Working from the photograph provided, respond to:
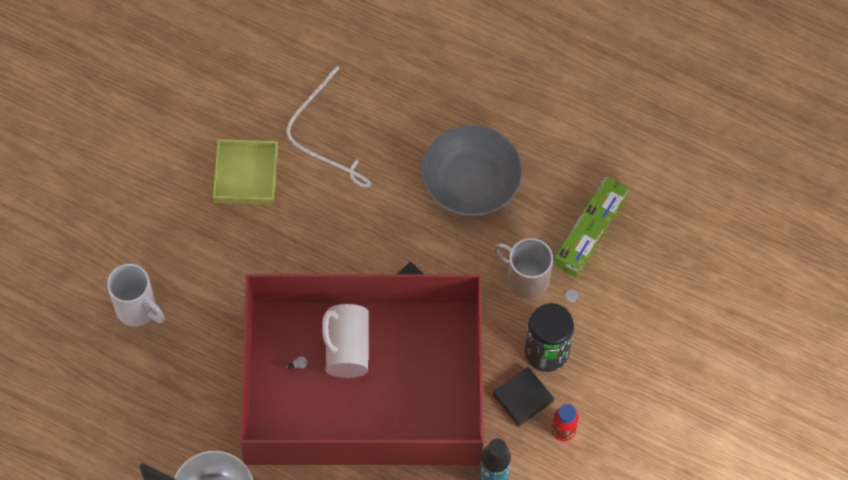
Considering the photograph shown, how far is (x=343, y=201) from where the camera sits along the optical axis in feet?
12.28

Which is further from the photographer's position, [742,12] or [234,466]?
[742,12]

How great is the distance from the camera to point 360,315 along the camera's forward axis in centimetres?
358.1

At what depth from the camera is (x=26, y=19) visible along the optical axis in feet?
12.76

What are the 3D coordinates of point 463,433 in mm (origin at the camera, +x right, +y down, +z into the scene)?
(67, 329, 3564)

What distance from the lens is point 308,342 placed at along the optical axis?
11.907 ft

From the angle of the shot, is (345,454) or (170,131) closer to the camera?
(345,454)

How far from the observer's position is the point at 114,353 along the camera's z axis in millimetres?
3621

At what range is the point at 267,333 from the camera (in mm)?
3635

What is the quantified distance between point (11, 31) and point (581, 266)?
3.758 feet

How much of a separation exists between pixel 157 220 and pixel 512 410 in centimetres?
72.2

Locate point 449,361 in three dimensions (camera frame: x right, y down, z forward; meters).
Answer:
(0.044, 0.210, 3.617)

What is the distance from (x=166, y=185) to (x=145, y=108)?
0.16m

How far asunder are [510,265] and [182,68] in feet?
2.41

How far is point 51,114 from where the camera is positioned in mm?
3808

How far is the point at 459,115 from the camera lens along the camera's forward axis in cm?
381.4

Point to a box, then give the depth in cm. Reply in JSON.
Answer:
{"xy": [523, 396], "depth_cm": 357.3}
